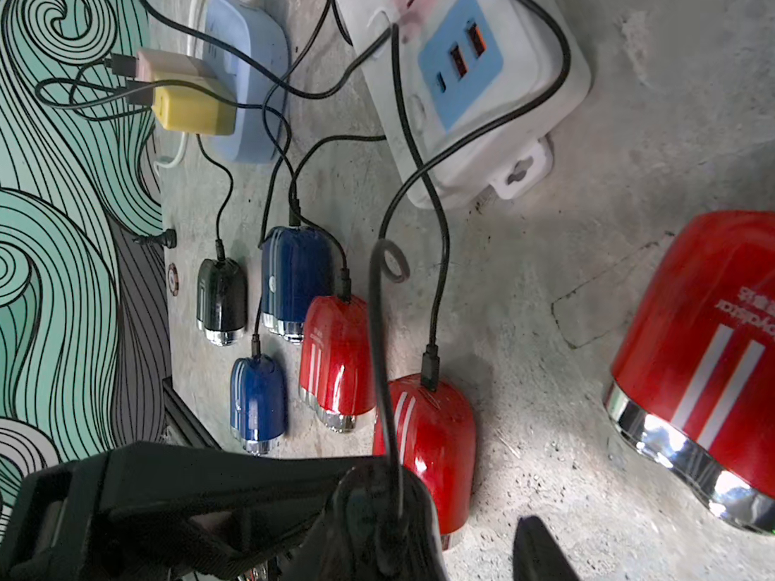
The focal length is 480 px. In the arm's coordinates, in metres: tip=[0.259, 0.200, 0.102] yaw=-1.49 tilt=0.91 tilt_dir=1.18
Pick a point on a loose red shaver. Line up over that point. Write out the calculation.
Loose red shaver: pixel (771, 369)
Where the gripper would land: (645, 417)
Gap right in the picture ~ 0.040 m
Gap up in the picture ~ 0.030 m
Picture right, in the arm's axes = (cos(yaw), sin(yaw)) = (cos(-1.49), sin(-1.49)) = (0.081, -0.997)
Picture up, in the arm's axes = (-sin(yaw), cos(yaw)) = (0.997, 0.081)
Move = gap right * picture right + gap up * picture up = 0.040 * (0.081, -0.997) + 0.030 * (0.997, 0.081) = (0.033, -0.037) m
New position = tip + move = (0.259, 0.200) + (0.033, -0.037) = (0.292, 0.163) m
Distance to move = sqrt(0.033**2 + (-0.037)**2) = 0.050 m
Lined up before moving (within 0.02 m)? 0.050 >= 0.02, so no
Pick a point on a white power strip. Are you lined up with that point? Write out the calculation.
White power strip: pixel (463, 75)
Where the gripper would land: (645, 417)
Gap right in the picture ~ -0.054 m
Gap up in the picture ~ 0.109 m
Picture right, in the arm's axes = (cos(yaw), sin(yaw)) = (cos(-1.49), sin(-1.49)) = (0.081, -0.997)
Picture up, in the arm's axes = (-sin(yaw), cos(yaw)) = (0.997, 0.081)
Move = gap right * picture right + gap up * picture up = -0.054 * (0.081, -0.997) + 0.109 * (0.997, 0.081) = (0.104, 0.063) m
New position = tip + move = (0.259, 0.200) + (0.104, 0.063) = (0.363, 0.263) m
Distance to move = sqrt(0.104**2 + 0.063**2) = 0.122 m
Lined up (within 0.02 m)? 0.122 >= 0.02, so no
